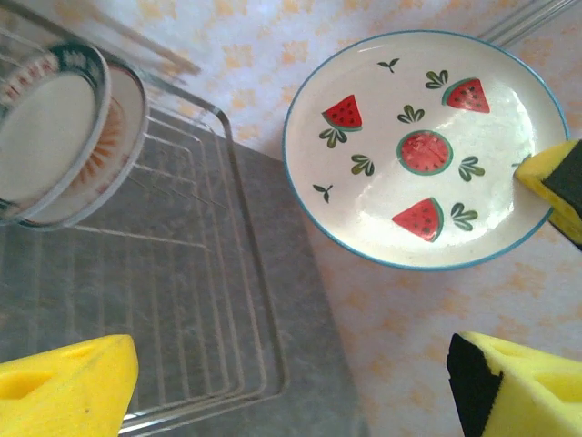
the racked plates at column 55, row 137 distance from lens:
308 millimetres
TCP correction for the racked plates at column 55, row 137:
left: 206 millimetres, up: 2 millimetres
